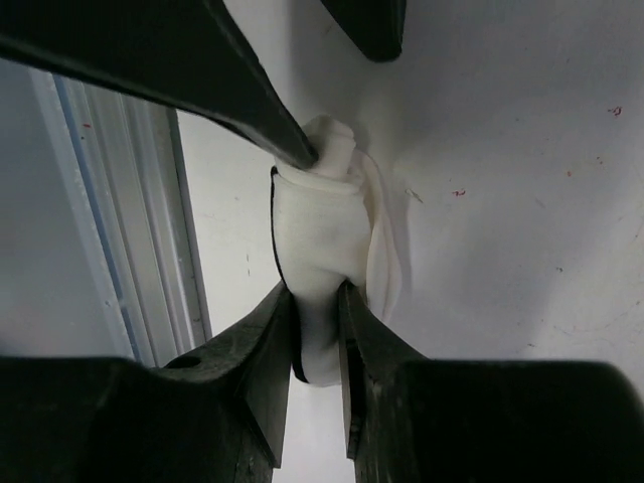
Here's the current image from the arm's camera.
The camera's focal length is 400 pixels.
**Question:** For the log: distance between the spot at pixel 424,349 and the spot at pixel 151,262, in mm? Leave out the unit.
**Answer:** 160

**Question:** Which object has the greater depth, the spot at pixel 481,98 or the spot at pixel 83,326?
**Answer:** spot at pixel 83,326

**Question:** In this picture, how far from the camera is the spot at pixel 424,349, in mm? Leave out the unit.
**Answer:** 153

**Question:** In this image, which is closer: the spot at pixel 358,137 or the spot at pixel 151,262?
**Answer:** spot at pixel 358,137

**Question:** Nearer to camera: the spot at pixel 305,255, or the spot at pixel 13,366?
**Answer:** spot at pixel 13,366

